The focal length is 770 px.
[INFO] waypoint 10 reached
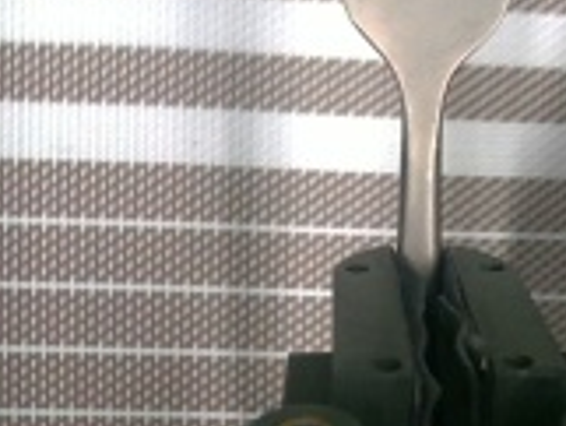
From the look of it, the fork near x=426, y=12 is 10.4 cm from the camera.
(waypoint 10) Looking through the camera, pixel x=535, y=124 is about 15.5 cm away.
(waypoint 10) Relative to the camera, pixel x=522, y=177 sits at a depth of 15.6 cm.
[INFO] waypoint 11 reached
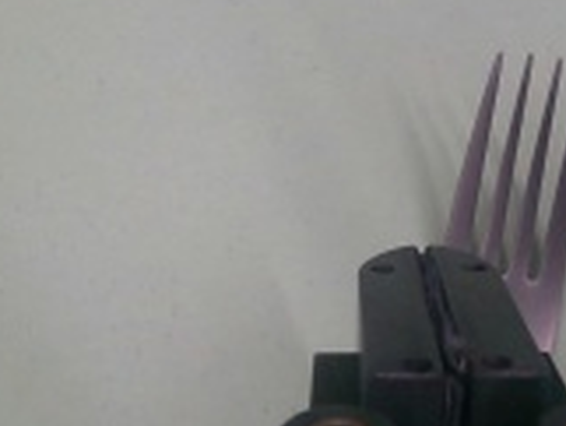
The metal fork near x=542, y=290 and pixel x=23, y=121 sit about 11.6 cm from each other.
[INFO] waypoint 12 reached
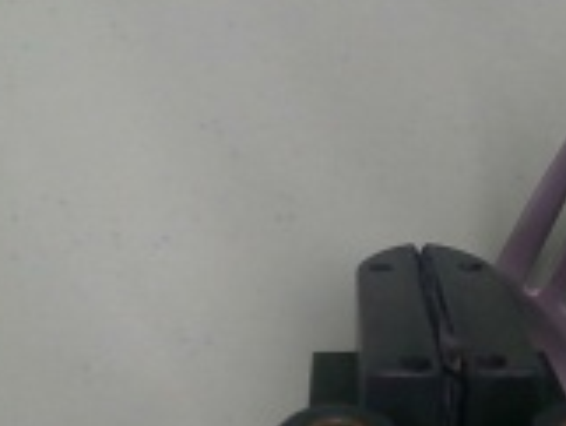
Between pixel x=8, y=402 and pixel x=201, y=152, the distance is 4.8 cm.
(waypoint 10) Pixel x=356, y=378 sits 7.5 cm from the camera.
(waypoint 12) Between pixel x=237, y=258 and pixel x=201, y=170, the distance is 1.6 cm.
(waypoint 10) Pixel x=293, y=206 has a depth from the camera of 15.5 cm.
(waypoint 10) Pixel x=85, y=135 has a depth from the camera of 15.5 cm.
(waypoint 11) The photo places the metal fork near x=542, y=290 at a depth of 14.6 cm.
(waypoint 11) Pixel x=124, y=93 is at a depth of 17.3 cm.
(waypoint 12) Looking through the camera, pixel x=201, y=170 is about 12.5 cm away.
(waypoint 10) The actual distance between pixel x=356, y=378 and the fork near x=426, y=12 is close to 5.4 cm.
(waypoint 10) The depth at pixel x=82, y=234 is 15.6 cm.
